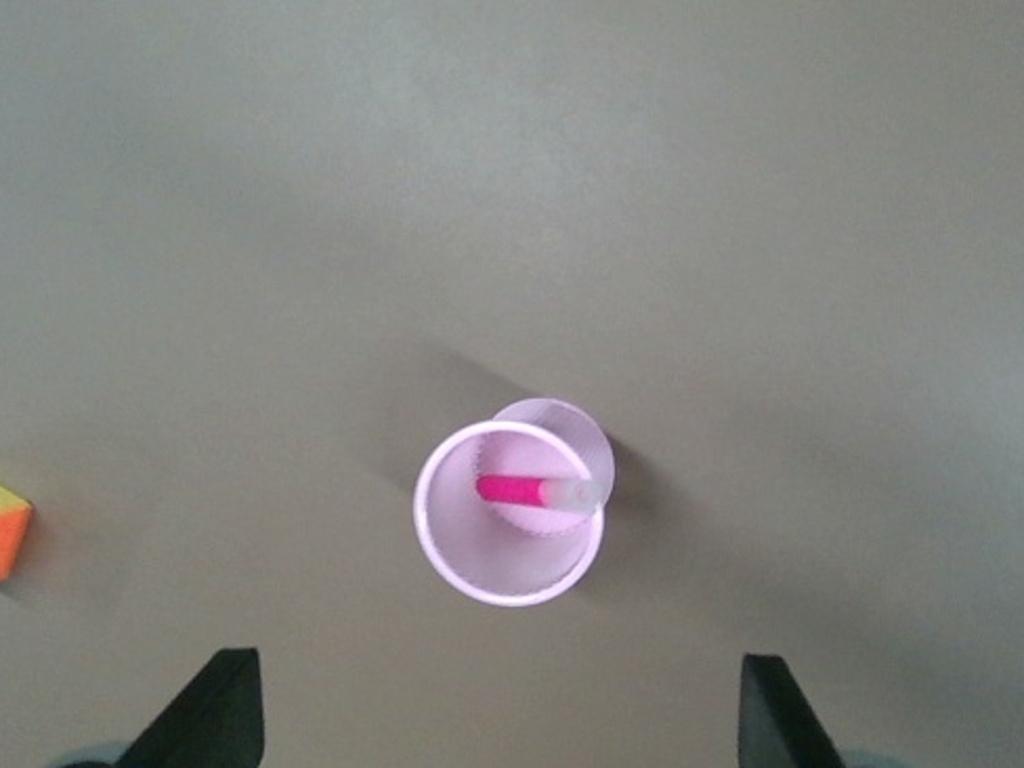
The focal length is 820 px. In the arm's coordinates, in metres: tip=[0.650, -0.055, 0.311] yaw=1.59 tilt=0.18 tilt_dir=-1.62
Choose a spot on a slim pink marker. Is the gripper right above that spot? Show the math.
Slim pink marker: pixel (521, 492)
Spot straight below the gripper: (630, 462)
Error right in the picture: about -0.049 m
Error up in the picture: about -0.005 m
Picture right, in the arm's axes = (cos(yaw), sin(yaw)) = (cos(1.59), sin(1.59)) = (-0.019, 1.000)
Picture up, in the arm's axes = (-sin(yaw), cos(yaw)) = (-1.000, -0.019)
Move = error right * picture right + error up * picture up = -0.049 * (-0.019, 1.000) + (-0.005) * (-1.000, -0.019) = (0.006, -0.049) m
Goal = tip + move = (0.650, -0.055) + (0.006, -0.049) = (0.656, -0.104) m
Length of the move = sqrt(0.006^2 + (-0.049)^2) = 0.049 m
Lined up (within 0.02 m)? 0.049 >= 0.02, so no
